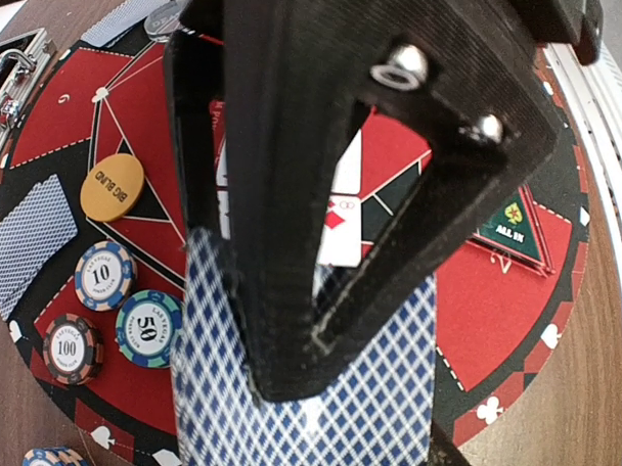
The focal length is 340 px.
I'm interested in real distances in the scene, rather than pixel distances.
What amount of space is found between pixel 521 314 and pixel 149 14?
386 millimetres

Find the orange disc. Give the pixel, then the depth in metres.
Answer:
[110, 187], 0.194 metres

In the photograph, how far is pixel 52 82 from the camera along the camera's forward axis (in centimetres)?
24.2

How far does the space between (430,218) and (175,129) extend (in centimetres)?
6.5

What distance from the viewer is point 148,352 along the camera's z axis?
153 mm

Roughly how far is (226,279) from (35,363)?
0.193 meters

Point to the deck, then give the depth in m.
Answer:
[307, 408], 0.060 m

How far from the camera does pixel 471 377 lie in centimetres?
15.7

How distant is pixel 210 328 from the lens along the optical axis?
2.44 inches

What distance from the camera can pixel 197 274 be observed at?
2.59 inches

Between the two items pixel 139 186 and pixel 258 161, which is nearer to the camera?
pixel 258 161

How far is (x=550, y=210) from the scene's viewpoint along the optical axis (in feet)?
0.631

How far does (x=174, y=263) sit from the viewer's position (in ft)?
0.592

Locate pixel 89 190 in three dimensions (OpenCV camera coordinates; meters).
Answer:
(-0.145, -0.029, 0.194)

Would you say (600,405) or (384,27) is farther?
(600,405)

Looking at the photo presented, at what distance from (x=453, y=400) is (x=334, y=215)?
119 mm

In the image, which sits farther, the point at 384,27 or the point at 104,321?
the point at 104,321

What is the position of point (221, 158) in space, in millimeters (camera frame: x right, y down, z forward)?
(-55, -45, 202)

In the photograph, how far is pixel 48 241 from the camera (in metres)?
0.183
